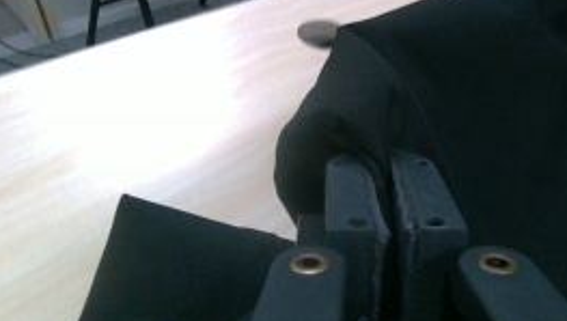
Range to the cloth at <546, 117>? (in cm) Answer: 15.9 cm.
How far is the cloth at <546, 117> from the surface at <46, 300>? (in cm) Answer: 24.2 cm.
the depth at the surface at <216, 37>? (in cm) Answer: 41.0 cm.
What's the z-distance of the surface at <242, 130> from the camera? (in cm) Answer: 33.3 cm.
